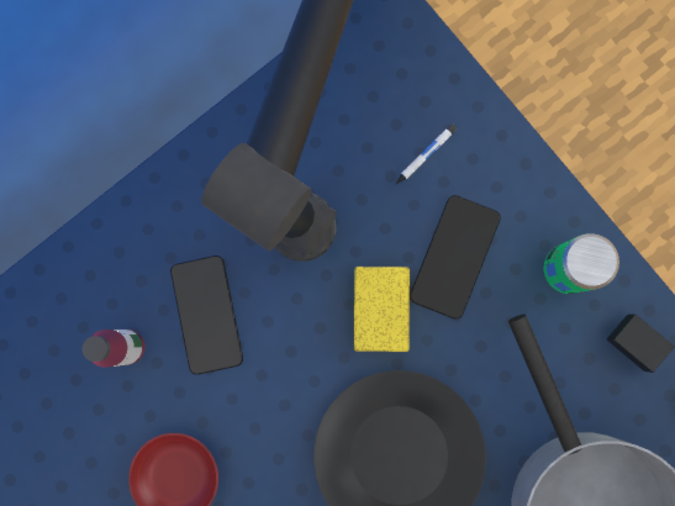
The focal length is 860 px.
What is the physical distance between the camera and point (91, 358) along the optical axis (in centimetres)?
101.3

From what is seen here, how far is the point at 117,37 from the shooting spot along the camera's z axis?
42.56 inches

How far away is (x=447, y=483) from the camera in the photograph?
1113 mm

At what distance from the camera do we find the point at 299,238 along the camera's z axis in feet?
3.357

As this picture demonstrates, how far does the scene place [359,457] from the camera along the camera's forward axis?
112.3cm

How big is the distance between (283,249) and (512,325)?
1.026 feet

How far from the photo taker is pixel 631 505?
110.3 centimetres

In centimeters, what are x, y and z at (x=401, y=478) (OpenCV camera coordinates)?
(8.3, 29.3, 111.8)

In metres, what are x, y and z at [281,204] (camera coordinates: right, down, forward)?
(-0.048, -0.042, 0.751)

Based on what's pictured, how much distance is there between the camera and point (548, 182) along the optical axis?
3.775ft

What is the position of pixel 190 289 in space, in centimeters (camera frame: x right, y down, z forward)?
(-19.6, 4.9, 114.8)

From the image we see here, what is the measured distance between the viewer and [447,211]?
1.144 m

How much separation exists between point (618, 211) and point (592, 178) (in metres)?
0.093

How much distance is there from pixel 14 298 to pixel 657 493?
885 mm

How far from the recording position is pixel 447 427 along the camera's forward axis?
1119 mm
